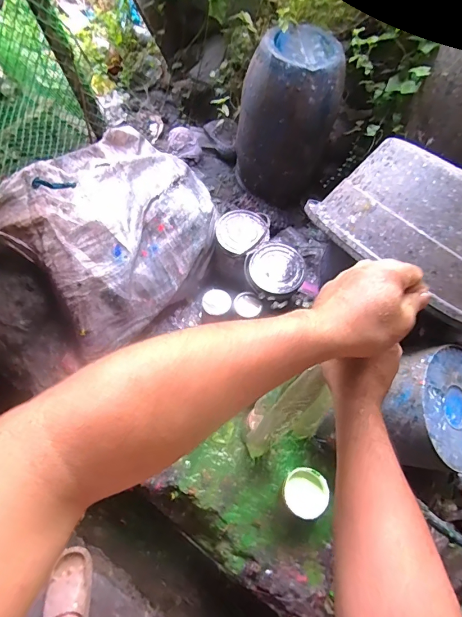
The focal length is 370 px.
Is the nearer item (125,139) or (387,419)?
(387,419)

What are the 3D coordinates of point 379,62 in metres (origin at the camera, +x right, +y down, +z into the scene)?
(0.451, -0.743, 1.131)

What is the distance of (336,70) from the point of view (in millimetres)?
1114

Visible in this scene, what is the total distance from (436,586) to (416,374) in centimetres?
55.3

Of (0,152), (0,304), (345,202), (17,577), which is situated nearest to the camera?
(17,577)

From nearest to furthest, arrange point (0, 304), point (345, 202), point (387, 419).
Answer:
point (387, 419) < point (345, 202) < point (0, 304)

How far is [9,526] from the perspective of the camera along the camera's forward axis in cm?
17.8

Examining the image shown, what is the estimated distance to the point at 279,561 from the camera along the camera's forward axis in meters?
1.02

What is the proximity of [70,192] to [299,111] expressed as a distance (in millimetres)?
754

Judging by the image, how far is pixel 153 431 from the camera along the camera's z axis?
9.07 inches

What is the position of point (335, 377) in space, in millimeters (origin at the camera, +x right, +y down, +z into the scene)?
(118, 78, 421)

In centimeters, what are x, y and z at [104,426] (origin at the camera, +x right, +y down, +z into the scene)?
(-7.2, 6.7, 21.1)

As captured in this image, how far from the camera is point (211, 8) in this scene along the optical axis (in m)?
1.27

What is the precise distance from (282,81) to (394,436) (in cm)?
101.6

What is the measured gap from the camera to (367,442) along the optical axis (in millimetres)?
367

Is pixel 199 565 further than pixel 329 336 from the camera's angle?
Yes

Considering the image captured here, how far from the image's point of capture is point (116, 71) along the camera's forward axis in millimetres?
1722

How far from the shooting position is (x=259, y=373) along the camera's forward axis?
28.8 cm

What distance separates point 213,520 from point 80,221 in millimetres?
955

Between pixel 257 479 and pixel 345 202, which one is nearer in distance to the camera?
pixel 345 202

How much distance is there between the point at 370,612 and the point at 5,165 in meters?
1.57

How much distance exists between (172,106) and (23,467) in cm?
183.4

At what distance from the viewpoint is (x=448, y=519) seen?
3.227ft
